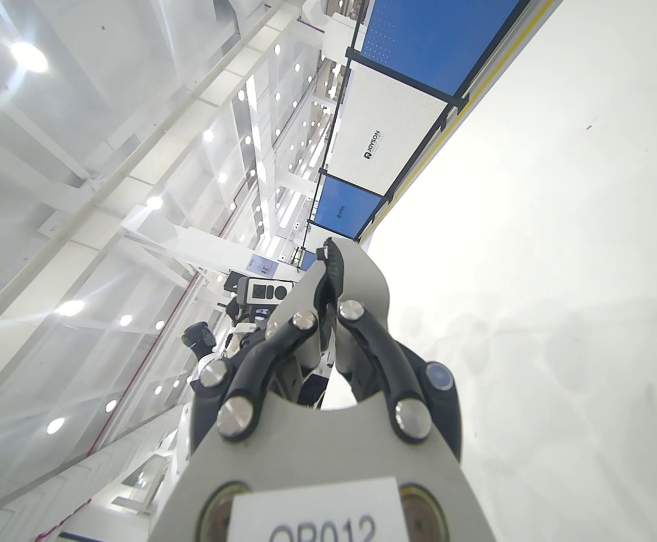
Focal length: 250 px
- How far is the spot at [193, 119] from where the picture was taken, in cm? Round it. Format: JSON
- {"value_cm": 395}
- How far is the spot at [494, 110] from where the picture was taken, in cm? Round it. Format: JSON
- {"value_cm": 31}
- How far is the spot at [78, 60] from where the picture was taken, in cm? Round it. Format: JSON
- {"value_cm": 263}
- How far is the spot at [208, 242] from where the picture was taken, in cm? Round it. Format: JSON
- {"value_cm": 425}
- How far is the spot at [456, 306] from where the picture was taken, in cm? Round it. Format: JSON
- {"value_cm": 24}
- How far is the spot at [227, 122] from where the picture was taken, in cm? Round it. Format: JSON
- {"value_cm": 483}
